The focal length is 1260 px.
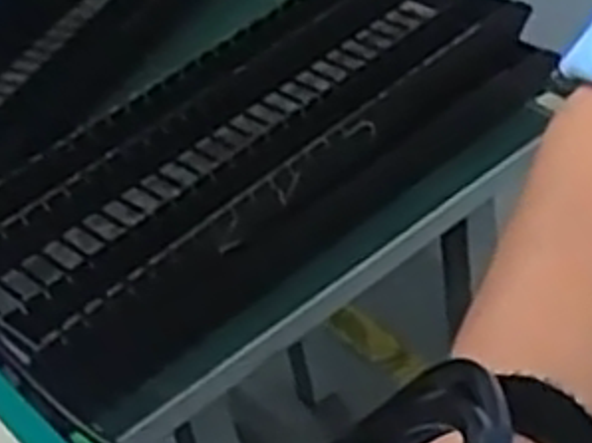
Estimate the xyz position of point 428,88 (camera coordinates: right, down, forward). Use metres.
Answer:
(0.085, -0.085, 0.807)

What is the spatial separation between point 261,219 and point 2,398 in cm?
39.3

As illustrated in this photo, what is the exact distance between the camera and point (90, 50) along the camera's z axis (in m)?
0.931

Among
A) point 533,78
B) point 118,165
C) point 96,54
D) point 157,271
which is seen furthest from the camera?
point 96,54

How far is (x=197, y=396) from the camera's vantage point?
69.1 centimetres

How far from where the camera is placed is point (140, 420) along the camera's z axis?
0.701 m

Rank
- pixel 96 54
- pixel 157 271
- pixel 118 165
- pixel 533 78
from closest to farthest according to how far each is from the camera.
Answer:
pixel 157 271, pixel 118 165, pixel 533 78, pixel 96 54

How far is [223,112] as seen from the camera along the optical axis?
31.66 inches

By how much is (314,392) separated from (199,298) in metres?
0.577

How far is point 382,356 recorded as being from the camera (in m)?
1.289

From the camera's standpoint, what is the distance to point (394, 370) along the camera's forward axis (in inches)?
51.29

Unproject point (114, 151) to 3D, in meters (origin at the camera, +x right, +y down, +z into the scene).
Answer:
(-0.109, -0.042, 0.770)

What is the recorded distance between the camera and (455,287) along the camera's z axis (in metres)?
0.807

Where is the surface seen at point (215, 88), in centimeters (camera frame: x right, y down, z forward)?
(-5.0, -8.4, 80.5)

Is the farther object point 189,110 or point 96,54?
point 96,54

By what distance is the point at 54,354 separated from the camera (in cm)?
65.2

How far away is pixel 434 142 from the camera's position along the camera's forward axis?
80.5 centimetres

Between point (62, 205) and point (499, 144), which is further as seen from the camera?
point (499, 144)

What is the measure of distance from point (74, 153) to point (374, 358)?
592 mm

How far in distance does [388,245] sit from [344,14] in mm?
191

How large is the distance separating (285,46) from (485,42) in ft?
0.431

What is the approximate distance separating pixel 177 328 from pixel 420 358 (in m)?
0.649

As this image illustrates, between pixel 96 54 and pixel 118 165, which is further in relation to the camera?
pixel 96 54
